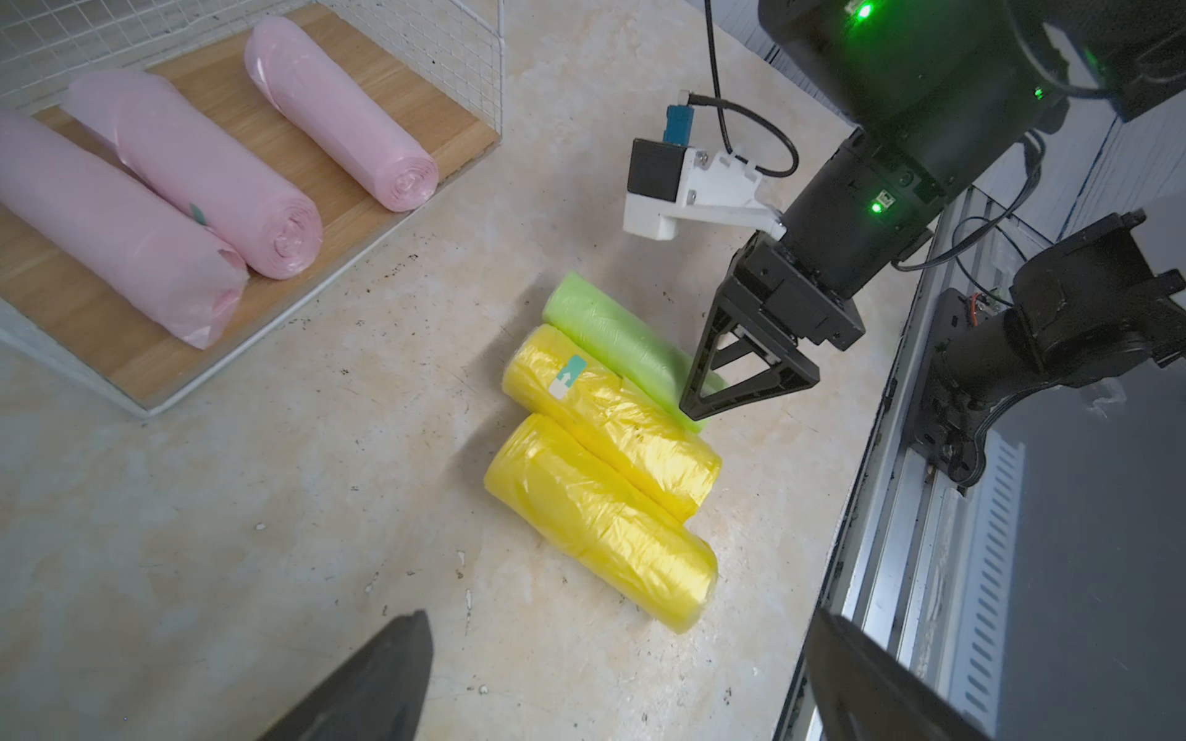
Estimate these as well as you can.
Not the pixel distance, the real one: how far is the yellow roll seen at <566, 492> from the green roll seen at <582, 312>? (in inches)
It's about 4.2 inches.
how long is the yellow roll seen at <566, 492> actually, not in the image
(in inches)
5.1 inches or so.
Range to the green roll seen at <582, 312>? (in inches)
Approximately 10.3 inches.
